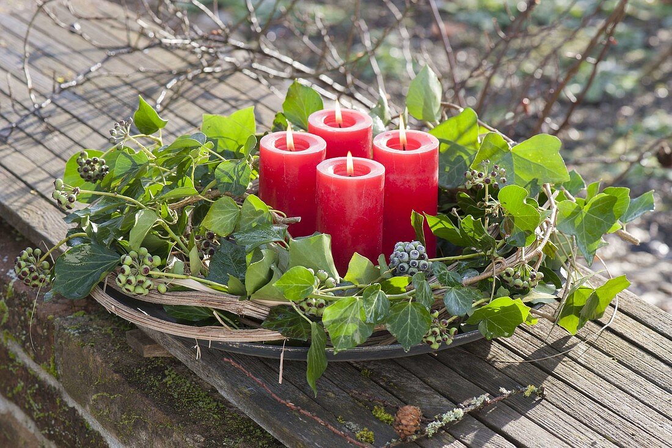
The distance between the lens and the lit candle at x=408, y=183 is 113.2 cm.
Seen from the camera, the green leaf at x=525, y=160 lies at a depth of 115.4 cm.
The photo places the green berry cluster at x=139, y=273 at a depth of 102.9 cm.
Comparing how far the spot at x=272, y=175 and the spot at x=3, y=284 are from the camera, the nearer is the spot at x=272, y=175.
